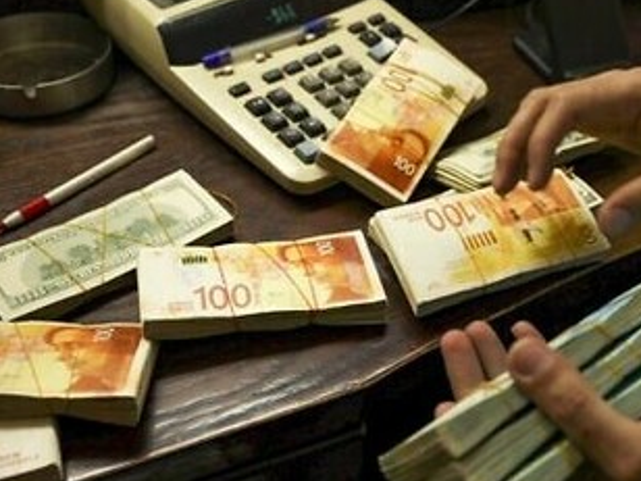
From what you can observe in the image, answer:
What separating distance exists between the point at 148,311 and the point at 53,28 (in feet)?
1.48

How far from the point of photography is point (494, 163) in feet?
2.77

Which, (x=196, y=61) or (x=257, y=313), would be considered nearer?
(x=257, y=313)

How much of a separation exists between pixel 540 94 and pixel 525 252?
0.13 meters

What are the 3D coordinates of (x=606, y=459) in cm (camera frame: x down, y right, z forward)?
(14, 18, 63)

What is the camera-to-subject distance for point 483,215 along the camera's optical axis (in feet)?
2.64

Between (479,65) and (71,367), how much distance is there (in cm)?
55

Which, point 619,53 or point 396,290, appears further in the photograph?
point 619,53

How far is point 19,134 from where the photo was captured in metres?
0.95

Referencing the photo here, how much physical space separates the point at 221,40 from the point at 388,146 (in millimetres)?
225

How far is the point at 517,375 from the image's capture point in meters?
0.64

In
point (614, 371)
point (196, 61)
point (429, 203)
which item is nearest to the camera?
point (614, 371)

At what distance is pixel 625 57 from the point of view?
1.01 metres

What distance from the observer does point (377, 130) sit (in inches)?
33.9

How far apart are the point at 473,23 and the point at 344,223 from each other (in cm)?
40

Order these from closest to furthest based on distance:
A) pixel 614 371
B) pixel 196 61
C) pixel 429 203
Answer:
pixel 614 371, pixel 429 203, pixel 196 61

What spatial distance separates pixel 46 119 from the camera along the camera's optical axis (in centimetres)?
97

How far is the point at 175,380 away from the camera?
28.1 inches

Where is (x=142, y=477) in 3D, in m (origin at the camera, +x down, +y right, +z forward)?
(0.15, -0.11, 0.67)

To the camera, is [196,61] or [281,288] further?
[196,61]

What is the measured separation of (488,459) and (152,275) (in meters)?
0.28

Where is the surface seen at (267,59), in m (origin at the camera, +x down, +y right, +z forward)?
(-0.17, -0.05, 0.97)

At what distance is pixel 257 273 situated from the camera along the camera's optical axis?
76cm
